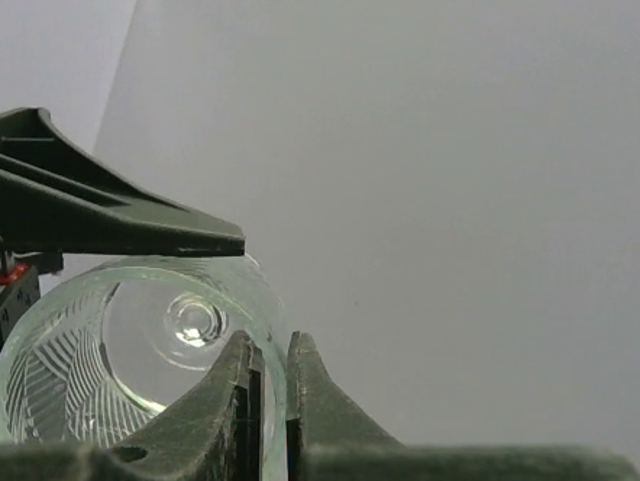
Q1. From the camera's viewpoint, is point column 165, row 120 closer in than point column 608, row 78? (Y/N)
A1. N

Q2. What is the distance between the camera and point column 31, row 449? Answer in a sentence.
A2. It's 3.2 centimeters away.

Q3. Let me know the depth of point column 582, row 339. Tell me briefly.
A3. 61.4 centimeters or so.

